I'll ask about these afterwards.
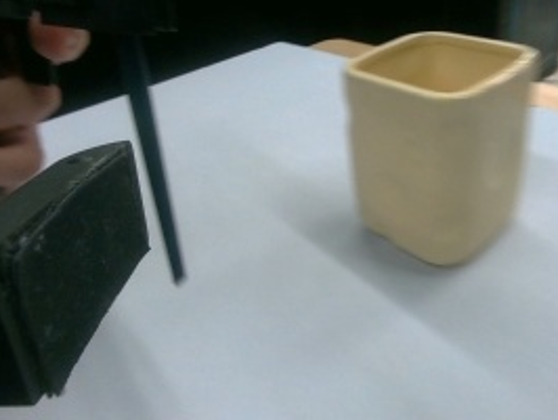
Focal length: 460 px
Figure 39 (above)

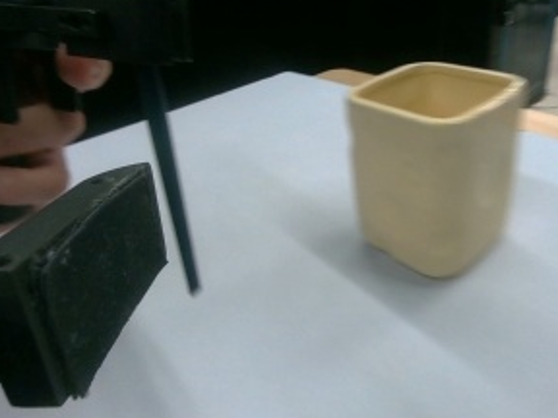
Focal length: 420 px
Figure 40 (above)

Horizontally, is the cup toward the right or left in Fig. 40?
right
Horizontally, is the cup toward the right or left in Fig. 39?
right
